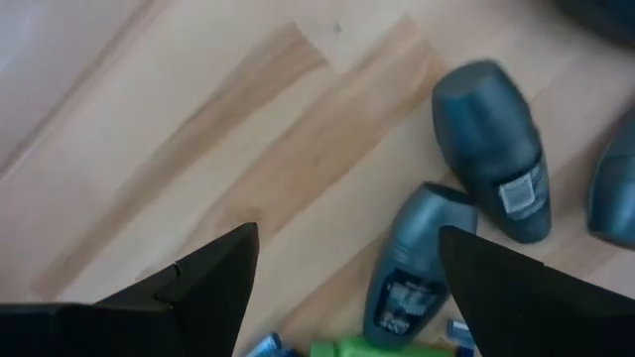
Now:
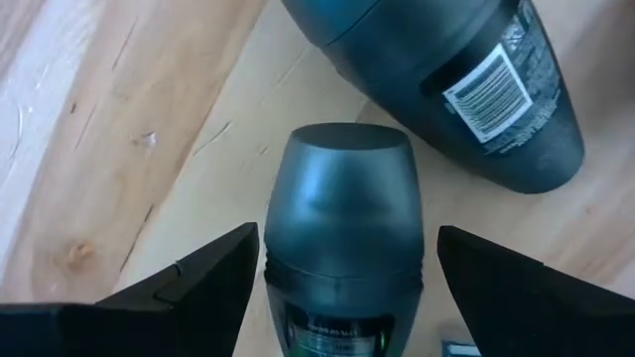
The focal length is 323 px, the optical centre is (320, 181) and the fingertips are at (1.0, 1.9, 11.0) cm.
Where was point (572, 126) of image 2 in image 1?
[548, 215]
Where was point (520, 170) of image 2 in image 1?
[519, 229]
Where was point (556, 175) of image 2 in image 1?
[534, 236]
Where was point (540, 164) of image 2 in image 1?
[529, 229]
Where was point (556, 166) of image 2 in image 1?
[535, 231]
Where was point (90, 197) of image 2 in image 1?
[274, 186]
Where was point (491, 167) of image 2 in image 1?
[507, 225]
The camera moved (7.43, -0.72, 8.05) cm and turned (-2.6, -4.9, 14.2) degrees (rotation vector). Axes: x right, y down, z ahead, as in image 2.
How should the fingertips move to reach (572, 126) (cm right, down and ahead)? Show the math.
Match in image 1: (548, 215)
Lens distortion: small, but the shift is too small to rely on once the turn is undone
Depth by eye ≈ 9.1 cm
Right of the camera ≈ 7.3 cm
Down from the camera ≈ -1.6 cm
Offset = (right, down, depth) - fingertips = (7.3, -1.6, 9.1) - (1.0, 1.9, 11.0) = (6.3, -3.5, -1.9) cm
Would the fingertips close on that exact spot? no
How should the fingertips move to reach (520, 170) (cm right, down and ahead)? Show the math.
Match in image 1: (519, 229)
Lens distortion: too large to triangulate
Depth by eye ≈ 9.2 cm
Right of the camera = (x - centre x) × depth / focal length = (520 - 320) × 9.2 / 323 = 5.7 cm
Down from the camera = (y - centre y) × depth / focal length = (170 - 181) × 9.2 / 323 = -0.3 cm
Offset = (right, down, depth) - fingertips = (5.7, -0.3, 9.2) - (1.0, 1.9, 11.0) = (4.7, -2.2, -1.8) cm
Would the fingertips close on that exact spot? no
